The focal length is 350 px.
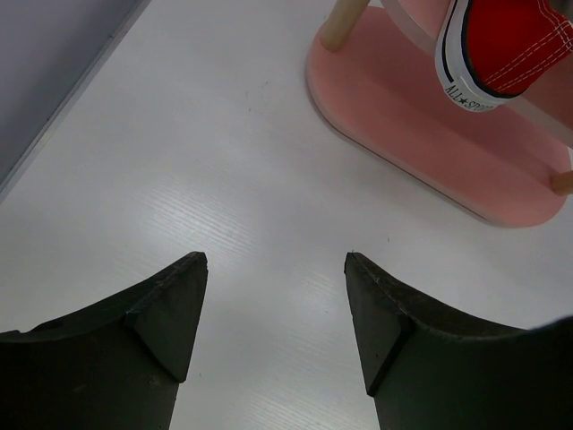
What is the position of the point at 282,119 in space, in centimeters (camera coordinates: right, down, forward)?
(-0.8, -12.1, 42.3)

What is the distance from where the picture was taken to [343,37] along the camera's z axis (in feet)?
1.297

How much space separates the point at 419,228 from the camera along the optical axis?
443mm

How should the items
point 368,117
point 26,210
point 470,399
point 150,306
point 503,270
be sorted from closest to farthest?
point 470,399 < point 150,306 < point 26,210 < point 368,117 < point 503,270

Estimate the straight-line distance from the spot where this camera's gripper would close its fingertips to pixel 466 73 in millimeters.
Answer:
176

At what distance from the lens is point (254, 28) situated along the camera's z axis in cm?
43.3

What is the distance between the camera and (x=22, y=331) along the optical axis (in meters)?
0.333

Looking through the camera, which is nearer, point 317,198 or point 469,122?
point 317,198

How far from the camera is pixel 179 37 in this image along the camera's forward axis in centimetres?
41.1

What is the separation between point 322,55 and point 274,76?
63 mm

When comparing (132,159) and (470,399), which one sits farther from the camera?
(132,159)

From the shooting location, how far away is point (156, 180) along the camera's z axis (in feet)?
1.251

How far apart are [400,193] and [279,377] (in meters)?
0.264

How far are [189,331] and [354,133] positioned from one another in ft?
1.134

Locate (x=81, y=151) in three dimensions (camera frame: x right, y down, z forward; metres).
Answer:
(-0.220, -0.072, 0.369)

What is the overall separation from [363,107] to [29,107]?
365 mm

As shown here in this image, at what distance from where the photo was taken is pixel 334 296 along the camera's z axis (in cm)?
40.7

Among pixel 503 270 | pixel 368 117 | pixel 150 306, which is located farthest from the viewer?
pixel 503 270

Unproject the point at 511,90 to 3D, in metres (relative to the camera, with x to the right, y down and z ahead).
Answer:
(0.140, -0.081, 0.218)

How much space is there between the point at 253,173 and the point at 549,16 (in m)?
0.289

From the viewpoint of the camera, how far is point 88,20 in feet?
1.240

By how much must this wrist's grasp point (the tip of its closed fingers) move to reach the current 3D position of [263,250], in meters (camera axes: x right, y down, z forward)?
(-0.023, 0.018, 0.247)

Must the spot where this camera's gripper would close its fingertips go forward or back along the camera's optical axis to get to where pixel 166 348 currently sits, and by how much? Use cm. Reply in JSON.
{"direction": "back", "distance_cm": 4.6}

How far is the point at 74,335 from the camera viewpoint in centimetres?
6.4

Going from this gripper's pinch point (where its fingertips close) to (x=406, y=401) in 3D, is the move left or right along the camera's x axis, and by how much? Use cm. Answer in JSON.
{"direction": "right", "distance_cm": 3.2}

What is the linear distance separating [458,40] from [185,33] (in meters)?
0.319
